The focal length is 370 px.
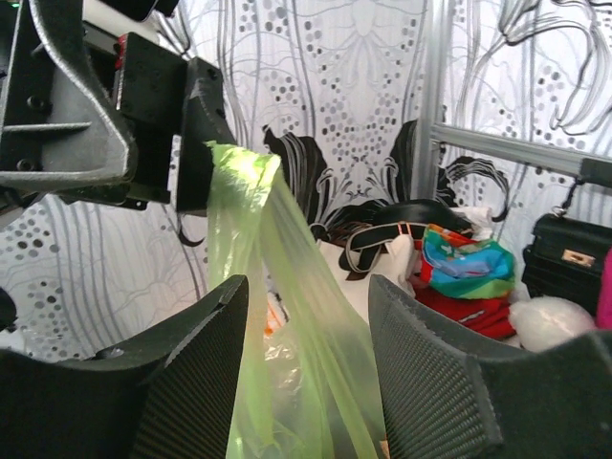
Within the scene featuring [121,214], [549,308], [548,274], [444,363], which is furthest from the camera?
[121,214]

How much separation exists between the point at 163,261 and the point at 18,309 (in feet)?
0.871

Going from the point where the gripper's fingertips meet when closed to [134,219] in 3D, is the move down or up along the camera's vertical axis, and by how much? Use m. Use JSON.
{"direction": "up", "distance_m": 0.048}

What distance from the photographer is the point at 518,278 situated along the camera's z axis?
2.512ft

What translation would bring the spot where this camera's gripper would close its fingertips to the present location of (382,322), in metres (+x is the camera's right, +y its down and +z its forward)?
(0.024, 0.009, -0.033)

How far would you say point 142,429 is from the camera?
0.199 ft

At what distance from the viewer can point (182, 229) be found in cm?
75.6

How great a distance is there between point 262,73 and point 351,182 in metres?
0.324

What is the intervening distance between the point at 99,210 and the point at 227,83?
32.8 cm

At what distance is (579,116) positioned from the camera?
60.2 cm

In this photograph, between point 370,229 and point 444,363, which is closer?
point 444,363

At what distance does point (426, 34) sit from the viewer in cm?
80.9

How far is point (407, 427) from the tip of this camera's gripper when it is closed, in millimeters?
71

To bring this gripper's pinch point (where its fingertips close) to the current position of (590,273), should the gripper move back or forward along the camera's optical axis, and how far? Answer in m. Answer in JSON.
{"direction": "forward", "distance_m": 0.412}

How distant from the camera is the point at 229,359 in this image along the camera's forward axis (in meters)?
0.114

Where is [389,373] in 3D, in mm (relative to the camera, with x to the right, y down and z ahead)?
(24, 40, 108)

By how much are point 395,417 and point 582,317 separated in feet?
2.025

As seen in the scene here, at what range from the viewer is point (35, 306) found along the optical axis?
0.691 metres

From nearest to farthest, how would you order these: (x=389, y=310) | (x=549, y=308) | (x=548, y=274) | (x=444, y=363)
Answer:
(x=444, y=363) → (x=389, y=310) → (x=549, y=308) → (x=548, y=274)

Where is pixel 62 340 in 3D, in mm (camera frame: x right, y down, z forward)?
(-493, 214, 739)

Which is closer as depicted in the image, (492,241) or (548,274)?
(548,274)

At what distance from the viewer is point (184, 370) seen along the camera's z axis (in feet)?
0.243

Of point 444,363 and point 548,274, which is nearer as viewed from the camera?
point 444,363

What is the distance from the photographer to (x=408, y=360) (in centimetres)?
8.8

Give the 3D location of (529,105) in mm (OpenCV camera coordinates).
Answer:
(406, -236, 672)

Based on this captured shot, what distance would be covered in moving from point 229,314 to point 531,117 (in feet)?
2.459

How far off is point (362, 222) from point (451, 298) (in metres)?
0.306
